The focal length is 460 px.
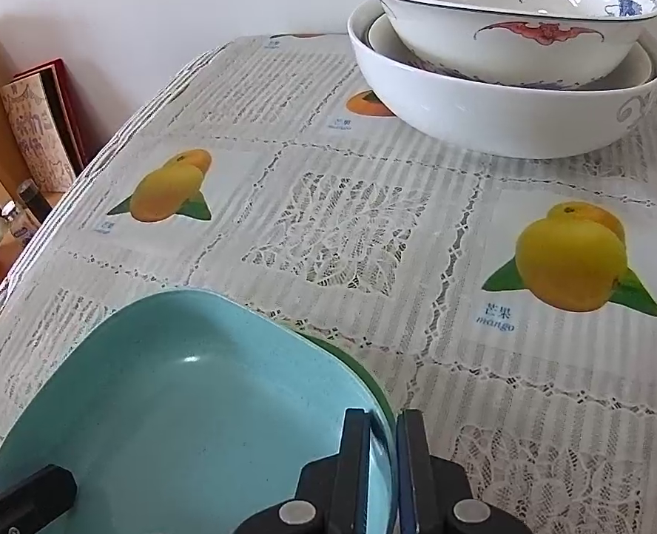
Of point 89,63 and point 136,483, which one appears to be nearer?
point 136,483

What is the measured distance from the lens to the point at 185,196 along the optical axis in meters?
0.280

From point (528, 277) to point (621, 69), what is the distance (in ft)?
0.474

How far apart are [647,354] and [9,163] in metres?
0.867

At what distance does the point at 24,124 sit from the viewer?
1.948ft

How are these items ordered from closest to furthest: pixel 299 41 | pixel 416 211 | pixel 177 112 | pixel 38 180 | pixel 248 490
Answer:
pixel 248 490
pixel 416 211
pixel 177 112
pixel 299 41
pixel 38 180

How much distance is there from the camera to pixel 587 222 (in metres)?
0.201

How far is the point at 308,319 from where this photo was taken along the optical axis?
20.5cm

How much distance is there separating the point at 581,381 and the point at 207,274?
186mm

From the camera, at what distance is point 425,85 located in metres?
0.199

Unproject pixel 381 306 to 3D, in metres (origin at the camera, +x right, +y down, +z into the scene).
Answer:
(0.024, 0.018, 0.202)

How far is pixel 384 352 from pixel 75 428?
13.4 cm

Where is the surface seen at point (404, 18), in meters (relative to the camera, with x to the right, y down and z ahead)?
(0.036, -0.131, 0.210)

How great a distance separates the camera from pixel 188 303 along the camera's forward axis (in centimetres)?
17.0

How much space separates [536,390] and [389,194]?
129mm

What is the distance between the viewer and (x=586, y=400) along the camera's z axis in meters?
0.156

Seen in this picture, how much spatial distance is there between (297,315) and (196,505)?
9.6cm

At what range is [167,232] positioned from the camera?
0.262 metres

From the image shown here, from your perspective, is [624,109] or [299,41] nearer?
[624,109]

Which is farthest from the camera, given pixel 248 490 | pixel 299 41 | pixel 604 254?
pixel 299 41

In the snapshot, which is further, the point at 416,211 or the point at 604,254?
the point at 416,211

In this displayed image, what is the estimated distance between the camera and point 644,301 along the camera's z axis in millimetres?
175

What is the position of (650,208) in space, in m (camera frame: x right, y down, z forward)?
(0.176, -0.037, 0.205)
